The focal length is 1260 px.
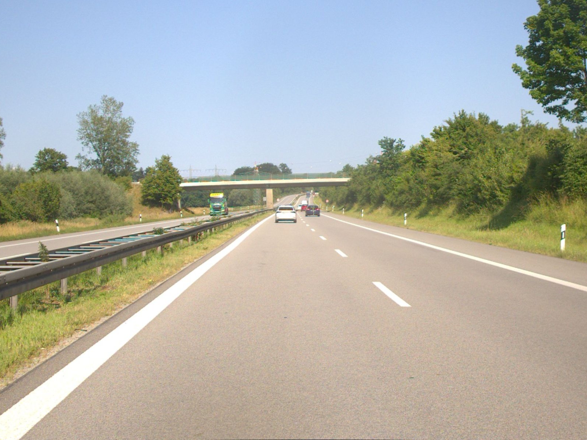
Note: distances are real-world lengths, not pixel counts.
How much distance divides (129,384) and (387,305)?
28.3ft

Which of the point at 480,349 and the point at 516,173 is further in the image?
the point at 516,173

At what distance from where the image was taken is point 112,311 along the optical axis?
16936mm

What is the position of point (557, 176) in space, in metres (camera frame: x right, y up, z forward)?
(12.56, 2.03, 59.60)

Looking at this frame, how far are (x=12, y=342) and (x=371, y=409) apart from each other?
15.7 ft

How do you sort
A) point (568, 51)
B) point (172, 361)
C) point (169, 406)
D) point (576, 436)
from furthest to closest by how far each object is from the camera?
point (568, 51) → point (172, 361) → point (169, 406) → point (576, 436)

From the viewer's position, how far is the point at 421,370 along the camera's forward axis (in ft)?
37.7

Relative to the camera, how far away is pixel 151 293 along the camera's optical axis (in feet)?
68.3

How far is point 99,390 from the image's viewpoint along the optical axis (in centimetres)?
1008

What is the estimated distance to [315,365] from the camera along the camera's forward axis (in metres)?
11.8

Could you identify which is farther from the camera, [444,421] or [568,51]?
[568,51]

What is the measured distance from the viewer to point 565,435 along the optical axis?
839cm

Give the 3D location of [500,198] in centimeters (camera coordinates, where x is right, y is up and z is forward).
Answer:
(1257, 131, 7626)

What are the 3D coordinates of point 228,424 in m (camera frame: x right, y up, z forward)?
(-0.45, -1.40, 8.67)

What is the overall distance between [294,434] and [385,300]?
11.3 m

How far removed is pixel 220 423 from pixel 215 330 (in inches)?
245

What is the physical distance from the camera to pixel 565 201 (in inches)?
2304

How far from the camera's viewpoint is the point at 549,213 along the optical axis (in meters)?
58.4

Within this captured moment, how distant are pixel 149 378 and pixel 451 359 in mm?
3164

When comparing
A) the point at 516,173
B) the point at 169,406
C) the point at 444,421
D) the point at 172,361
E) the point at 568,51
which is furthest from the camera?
the point at 516,173

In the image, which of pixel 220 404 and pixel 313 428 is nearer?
pixel 313 428

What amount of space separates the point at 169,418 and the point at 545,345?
594 centimetres

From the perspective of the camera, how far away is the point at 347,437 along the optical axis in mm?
8232
